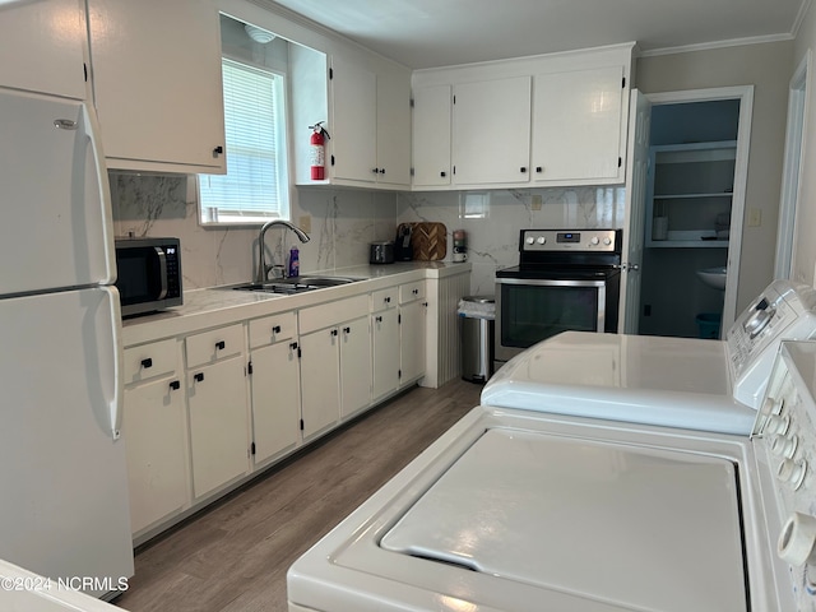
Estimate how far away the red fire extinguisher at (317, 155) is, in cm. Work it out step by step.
Edge pixels: (319, 122), (317, 181)
Physical size: about 36.1 cm
Apparent size = sqrt((319 - 317)^2 + (181 - 122)^2) = 59 px
Focal length: about 590 px
Distance from the camera = focal length * physical size / apparent size = 590 * 36.1 / 59 = 361.0 cm
